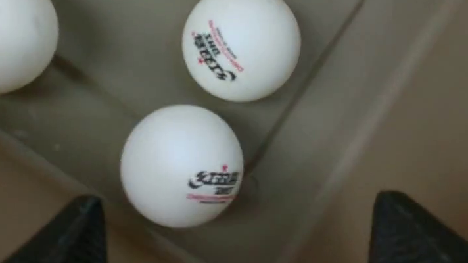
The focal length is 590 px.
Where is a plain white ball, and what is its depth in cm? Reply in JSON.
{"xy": [240, 41], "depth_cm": 17.8}
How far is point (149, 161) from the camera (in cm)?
17.2
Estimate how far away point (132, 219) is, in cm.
20.6
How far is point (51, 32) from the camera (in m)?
0.175
